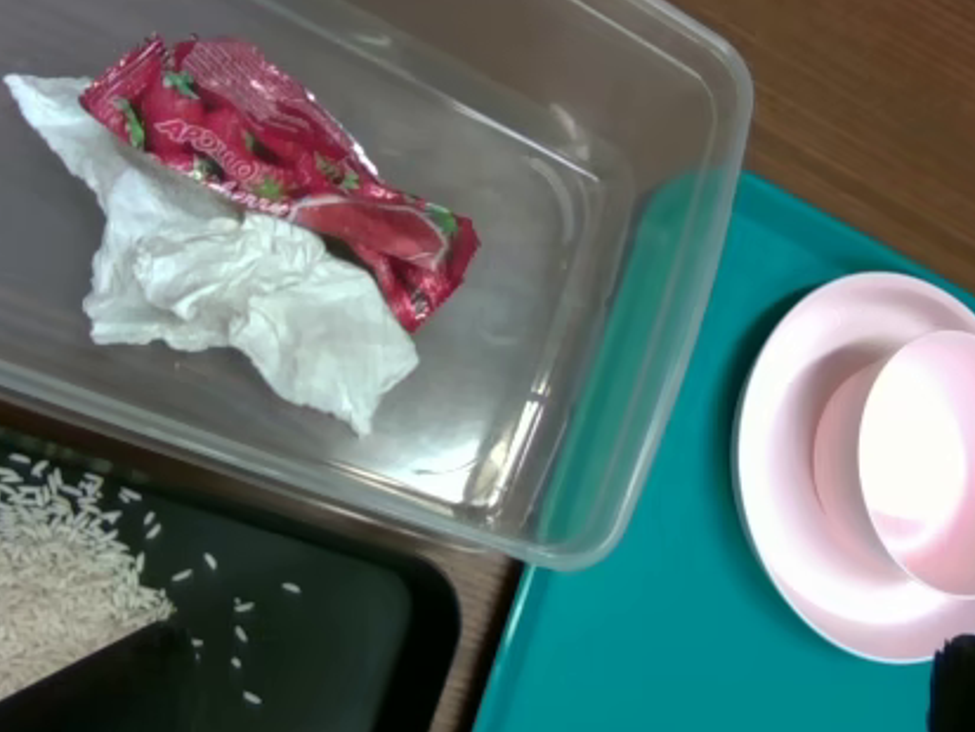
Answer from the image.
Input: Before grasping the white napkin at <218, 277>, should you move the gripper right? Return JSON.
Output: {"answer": false}
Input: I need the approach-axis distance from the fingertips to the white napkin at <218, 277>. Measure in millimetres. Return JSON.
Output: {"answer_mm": 176}
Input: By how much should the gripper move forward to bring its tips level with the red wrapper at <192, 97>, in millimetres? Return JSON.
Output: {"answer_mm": 198}
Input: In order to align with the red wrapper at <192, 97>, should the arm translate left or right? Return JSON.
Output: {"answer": "left"}
